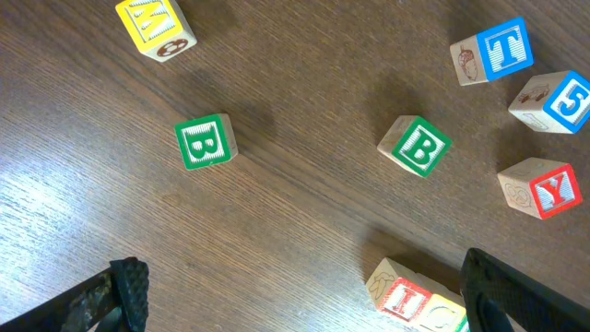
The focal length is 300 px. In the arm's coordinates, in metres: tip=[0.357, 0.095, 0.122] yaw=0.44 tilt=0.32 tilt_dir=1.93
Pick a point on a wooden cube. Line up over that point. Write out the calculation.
Wooden cube: pixel (537, 183)
Where the gripper would land: (289, 187)
Offset right in the picture ~ 0.167 m
Offset up in the picture ~ 0.011 m
Picture right, in the arm's axes = (cos(yaw), sin(yaw)) = (cos(0.44), sin(0.44)) = (0.905, 0.426)
Picture up, in the arm's axes = (-sin(yaw), cos(yaw)) = (-0.426, 0.905)
Move = offset right * picture right + offset up * picture up = 0.167 * (0.905, 0.426) + 0.011 * (-0.426, 0.905) = (0.146, 0.081) m
Target = tip + move = (0.357, 0.095) + (0.146, 0.081) = (0.503, 0.176) m
Distance to move = sqrt(0.146**2 + 0.081**2) = 0.167 m
Lined up already (within 0.02 m)? 0.167 >= 0.02, so no
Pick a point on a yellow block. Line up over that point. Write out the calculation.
Yellow block: pixel (152, 23)
Where the gripper would land: (289, 187)
Offset right in the picture ~ -0.081 m
Offset up in the picture ~ 0.105 m
Picture right, in the arm's axes = (cos(yaw), sin(yaw)) = (cos(0.44), sin(0.44)) = (0.905, 0.426)
Picture up, in the arm's axes = (-sin(yaw), cos(yaw)) = (-0.426, 0.905)
Move = offset right * picture right + offset up * picture up = -0.081 * (0.905, 0.426) + 0.105 * (-0.426, 0.905) = (-0.118, 0.061) m
Target = tip + move = (0.357, 0.095) + (-0.118, 0.061) = (0.239, 0.156) m
Distance to move = sqrt((-0.118)**2 + 0.061**2) = 0.133 m
Lined up already (within 0.02 m)? 0.133 >= 0.02, so no
